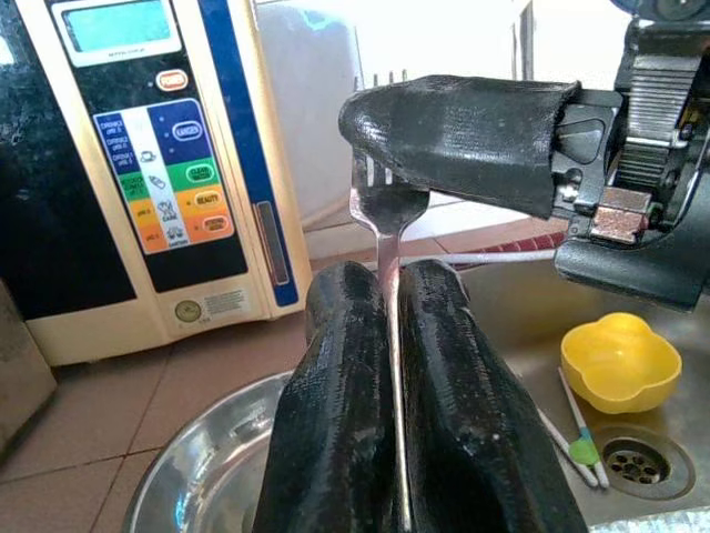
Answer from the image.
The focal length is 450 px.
Does the spot at pixel column 134, row 482 sit beyond the 60 cm mark from the camera? no
Would you say the spot at pixel column 206, row 337 or the spot at pixel column 180, row 161 is farther from the camera? the spot at pixel column 206, row 337
I need to know: is the spot at pixel column 109, row 429 over 50 cm from the camera? no
